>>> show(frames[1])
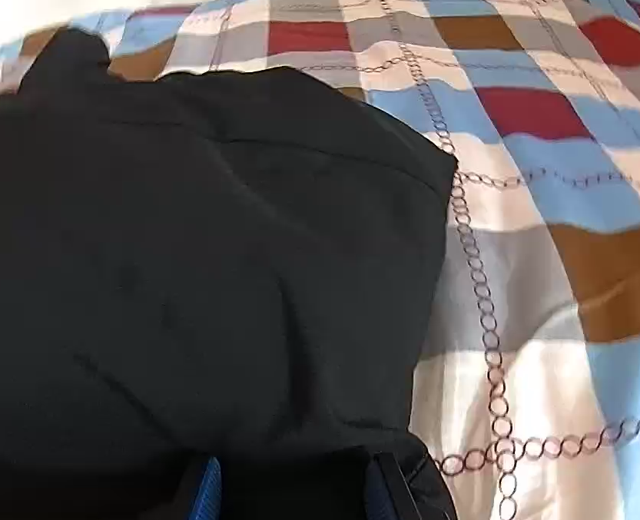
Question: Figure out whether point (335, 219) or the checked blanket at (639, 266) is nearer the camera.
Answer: Point (335, 219)

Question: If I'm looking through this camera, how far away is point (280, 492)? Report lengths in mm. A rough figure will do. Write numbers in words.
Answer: One hundred twelve millimetres

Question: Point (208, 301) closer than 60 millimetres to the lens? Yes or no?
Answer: No

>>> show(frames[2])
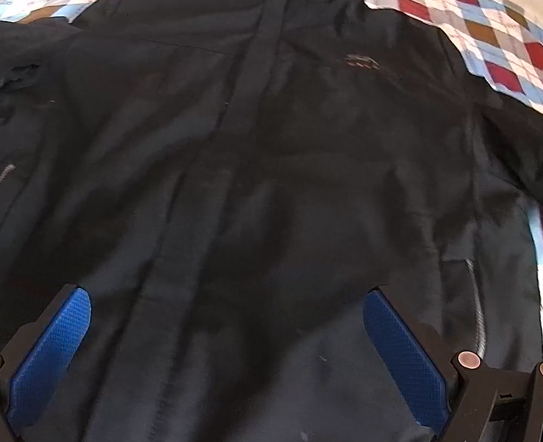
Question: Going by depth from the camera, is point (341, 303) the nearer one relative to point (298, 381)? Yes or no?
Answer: No

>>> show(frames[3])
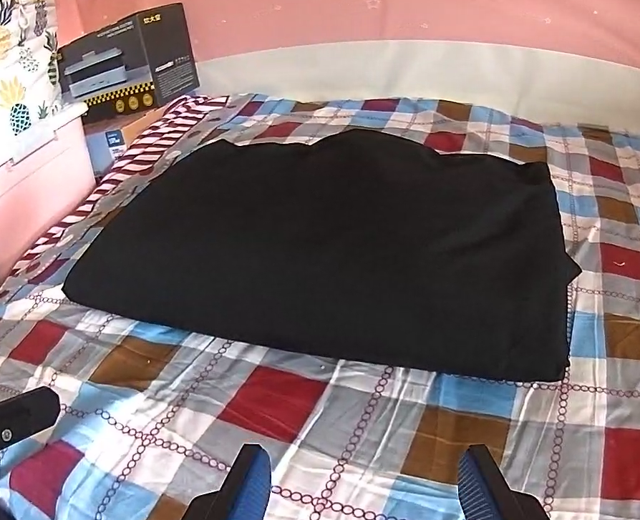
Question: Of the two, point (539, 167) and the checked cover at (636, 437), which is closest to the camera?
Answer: The checked cover at (636, 437)

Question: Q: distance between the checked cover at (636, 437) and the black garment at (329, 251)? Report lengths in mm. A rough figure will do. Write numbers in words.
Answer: Three hundred eight millimetres

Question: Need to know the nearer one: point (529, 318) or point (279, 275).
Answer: Point (529, 318)

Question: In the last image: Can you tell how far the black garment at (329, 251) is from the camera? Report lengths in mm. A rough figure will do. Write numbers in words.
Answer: Three hundred seventy-one millimetres

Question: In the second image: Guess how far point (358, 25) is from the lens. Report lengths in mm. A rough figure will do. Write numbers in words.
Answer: Three hundred twenty-nine millimetres

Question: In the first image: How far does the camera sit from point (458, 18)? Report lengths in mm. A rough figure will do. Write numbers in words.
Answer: Three hundred ninety-two millimetres

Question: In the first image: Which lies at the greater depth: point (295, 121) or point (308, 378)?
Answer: Point (295, 121)

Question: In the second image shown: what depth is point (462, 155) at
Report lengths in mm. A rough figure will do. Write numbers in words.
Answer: Two hundred thirty-six millimetres

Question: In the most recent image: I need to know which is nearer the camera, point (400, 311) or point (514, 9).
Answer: Point (400, 311)

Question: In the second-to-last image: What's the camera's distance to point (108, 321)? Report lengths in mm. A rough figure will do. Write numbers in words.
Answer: One hundred thirty-six millimetres

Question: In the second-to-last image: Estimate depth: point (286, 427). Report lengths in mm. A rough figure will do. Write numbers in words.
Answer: One hundred twenty-eight millimetres

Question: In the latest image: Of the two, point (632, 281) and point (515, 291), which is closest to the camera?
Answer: Point (515, 291)

